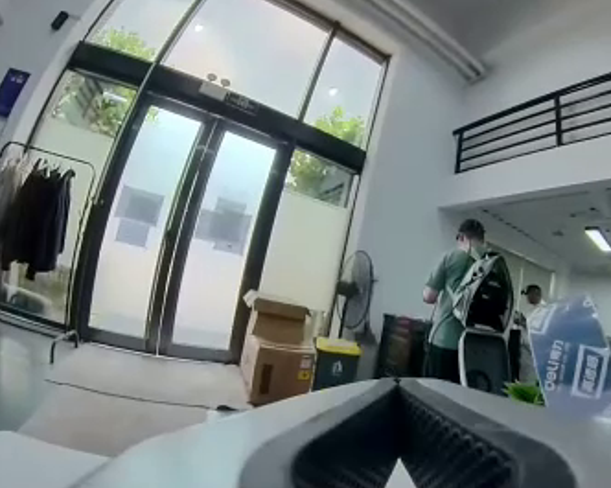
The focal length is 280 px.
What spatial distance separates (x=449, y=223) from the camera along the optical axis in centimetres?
337.5

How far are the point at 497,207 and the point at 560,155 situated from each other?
1471 millimetres

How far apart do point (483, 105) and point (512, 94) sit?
1.627 ft

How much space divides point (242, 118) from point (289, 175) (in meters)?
0.778

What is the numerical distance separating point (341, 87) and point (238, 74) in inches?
49.96

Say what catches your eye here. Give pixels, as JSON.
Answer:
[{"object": "tape", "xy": [576, 369]}]

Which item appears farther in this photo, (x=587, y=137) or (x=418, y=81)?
(x=418, y=81)

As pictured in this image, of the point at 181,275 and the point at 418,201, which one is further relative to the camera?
the point at 418,201

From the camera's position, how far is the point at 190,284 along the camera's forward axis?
271.6 cm

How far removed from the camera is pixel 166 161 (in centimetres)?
267.1

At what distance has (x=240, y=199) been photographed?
2895mm

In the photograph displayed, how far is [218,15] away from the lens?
280.0 cm

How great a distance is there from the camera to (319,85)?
3204 millimetres

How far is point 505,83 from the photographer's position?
2.821 m

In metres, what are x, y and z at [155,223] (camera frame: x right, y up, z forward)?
(-1.409, 0.185, 2.628)

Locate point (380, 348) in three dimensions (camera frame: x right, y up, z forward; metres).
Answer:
(0.735, -1.109, 2.729)

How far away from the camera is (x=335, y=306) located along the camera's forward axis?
3.044 meters

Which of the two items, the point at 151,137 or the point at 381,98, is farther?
the point at 381,98
